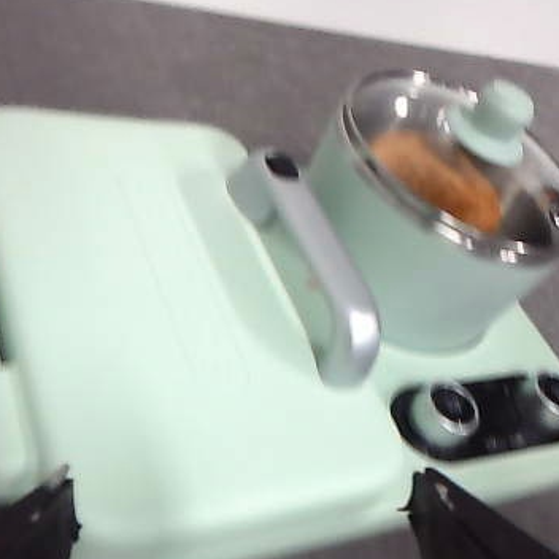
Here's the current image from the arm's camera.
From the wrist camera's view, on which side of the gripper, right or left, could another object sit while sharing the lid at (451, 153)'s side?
Right

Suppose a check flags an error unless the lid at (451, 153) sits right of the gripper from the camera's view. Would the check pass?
Yes

